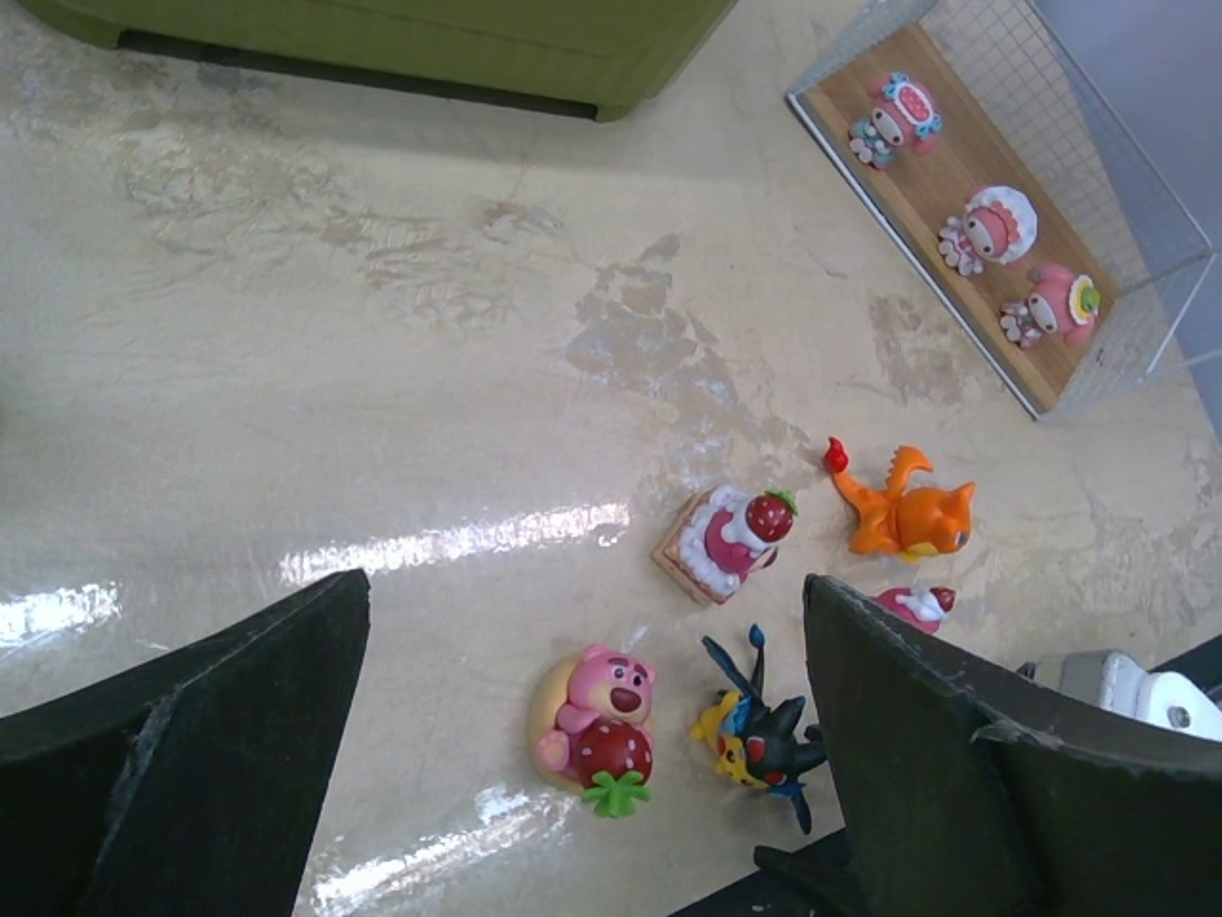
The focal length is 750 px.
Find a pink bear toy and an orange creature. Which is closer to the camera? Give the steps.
Pink bear toy: at (1062, 300), depth ≈ 49.5 cm
Orange creature: at (919, 524), depth ≈ 39.9 cm
Compare the depths: 39.9 < 49.5
Closer to the camera: orange creature
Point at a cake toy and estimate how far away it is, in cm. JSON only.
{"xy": [728, 533], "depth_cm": 33.7}
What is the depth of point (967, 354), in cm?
53.3
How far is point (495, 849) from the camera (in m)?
0.30
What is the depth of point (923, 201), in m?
0.54
